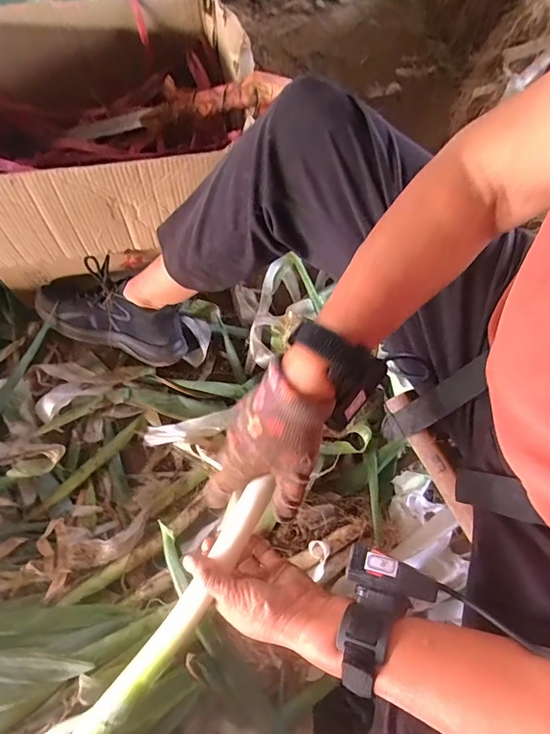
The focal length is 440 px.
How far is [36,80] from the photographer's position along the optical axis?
782 mm

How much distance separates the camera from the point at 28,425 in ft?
2.26

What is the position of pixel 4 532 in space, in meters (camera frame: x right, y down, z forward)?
(-0.412, 0.256, 0.629)

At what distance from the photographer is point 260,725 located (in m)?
0.49

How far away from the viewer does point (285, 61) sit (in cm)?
109.4

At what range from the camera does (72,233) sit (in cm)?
63.8

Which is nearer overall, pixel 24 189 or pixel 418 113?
pixel 24 189

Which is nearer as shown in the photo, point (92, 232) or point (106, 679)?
point (106, 679)

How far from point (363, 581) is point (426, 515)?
0.38 meters

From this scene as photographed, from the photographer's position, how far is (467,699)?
242 millimetres

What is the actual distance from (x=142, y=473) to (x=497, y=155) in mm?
605

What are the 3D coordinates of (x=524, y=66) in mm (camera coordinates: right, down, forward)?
(456, -536, 893)

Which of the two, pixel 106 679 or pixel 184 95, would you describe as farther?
pixel 184 95

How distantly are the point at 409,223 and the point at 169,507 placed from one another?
0.53 m

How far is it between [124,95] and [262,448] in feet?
2.40

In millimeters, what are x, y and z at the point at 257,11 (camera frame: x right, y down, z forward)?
(-44, -841, 1194)

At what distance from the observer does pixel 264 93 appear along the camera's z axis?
25.68 inches

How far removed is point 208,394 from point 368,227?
37.4cm

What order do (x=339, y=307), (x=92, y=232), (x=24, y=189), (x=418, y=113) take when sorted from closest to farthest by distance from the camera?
(x=339, y=307) → (x=24, y=189) → (x=92, y=232) → (x=418, y=113)

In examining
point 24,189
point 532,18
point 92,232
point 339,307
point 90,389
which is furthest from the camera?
point 532,18

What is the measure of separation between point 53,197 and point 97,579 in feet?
1.70

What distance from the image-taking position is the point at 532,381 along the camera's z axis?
0.27 metres

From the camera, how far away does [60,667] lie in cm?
45.5
